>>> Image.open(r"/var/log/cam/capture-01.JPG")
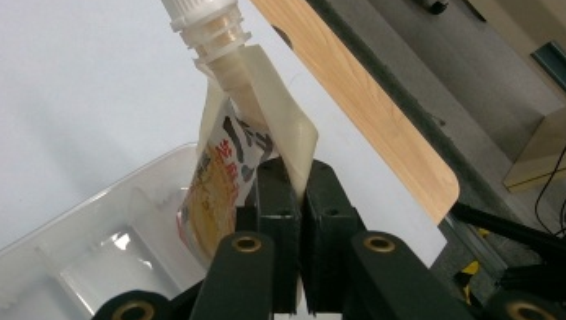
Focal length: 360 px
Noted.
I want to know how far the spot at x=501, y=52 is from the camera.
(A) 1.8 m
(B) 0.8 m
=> A
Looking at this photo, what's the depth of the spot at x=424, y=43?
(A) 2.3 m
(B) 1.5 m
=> B
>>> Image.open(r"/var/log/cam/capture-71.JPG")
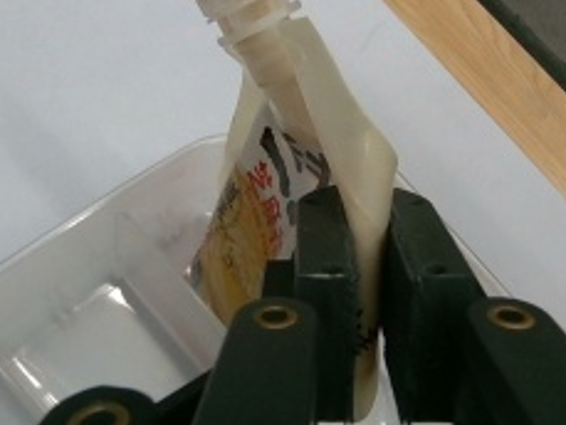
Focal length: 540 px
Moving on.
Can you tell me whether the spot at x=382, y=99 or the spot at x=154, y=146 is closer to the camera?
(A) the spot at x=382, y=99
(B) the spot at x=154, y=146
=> B
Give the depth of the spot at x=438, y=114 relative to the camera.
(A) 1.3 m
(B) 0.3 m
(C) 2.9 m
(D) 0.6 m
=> B
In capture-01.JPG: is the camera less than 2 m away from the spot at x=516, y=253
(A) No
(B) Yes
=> B
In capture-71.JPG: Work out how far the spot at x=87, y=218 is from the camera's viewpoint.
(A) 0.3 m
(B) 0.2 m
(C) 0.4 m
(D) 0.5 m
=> B
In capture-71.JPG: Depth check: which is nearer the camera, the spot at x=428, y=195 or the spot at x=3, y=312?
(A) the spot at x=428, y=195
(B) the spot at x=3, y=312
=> B
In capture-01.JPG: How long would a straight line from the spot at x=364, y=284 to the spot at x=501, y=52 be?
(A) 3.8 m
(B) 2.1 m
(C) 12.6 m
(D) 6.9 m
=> B
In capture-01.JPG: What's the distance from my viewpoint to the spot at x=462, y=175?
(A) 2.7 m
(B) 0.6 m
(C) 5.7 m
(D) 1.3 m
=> D
